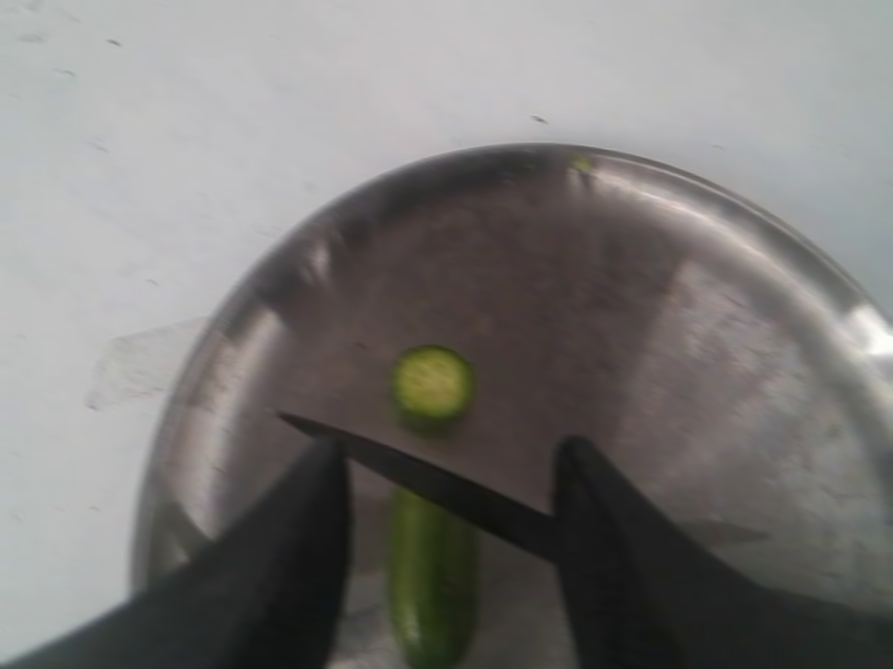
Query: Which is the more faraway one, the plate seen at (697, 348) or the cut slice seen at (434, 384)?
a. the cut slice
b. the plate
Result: b. the plate
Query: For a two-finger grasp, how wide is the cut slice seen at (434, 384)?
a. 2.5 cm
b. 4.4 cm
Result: a. 2.5 cm
